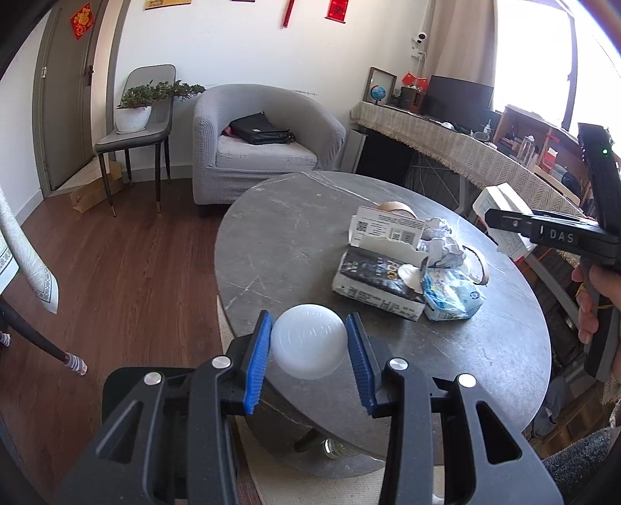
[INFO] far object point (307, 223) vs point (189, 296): point (189, 296)
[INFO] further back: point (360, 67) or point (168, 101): point (360, 67)
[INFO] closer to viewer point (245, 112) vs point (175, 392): point (175, 392)
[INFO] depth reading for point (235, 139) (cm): 111
